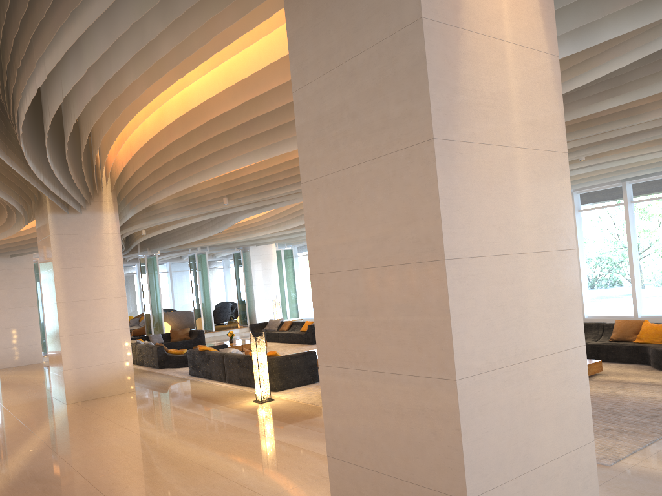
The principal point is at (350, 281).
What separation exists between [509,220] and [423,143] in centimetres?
71

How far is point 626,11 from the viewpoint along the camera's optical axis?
14.4 feet

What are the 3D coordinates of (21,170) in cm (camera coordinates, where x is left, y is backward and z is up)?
(417, -726, 141)

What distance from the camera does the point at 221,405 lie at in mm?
9072

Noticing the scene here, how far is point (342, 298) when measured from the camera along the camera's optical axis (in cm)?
366

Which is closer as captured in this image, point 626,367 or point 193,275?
point 626,367

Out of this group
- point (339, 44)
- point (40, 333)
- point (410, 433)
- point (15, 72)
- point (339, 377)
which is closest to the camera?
point (410, 433)

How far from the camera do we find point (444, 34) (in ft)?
9.96

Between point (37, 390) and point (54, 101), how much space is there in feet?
31.2

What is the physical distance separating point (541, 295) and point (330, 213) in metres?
1.40

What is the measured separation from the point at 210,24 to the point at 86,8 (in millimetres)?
1267

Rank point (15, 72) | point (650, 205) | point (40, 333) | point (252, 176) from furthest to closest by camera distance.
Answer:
point (40, 333) > point (650, 205) > point (252, 176) > point (15, 72)

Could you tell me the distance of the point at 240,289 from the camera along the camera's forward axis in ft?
79.5

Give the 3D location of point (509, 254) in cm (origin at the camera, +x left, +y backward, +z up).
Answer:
(-90, -327, 15)

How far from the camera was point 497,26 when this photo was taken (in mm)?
3322

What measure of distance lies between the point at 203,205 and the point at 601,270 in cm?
994

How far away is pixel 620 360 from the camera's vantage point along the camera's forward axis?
9352 mm

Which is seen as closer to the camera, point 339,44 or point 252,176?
point 339,44

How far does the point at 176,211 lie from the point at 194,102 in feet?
20.8

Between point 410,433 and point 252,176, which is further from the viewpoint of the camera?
point 252,176

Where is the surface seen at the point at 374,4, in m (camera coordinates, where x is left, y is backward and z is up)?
(-0.13, -3.21, 1.55)

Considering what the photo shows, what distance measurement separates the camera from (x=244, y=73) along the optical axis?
5736 millimetres

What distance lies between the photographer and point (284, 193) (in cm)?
1084
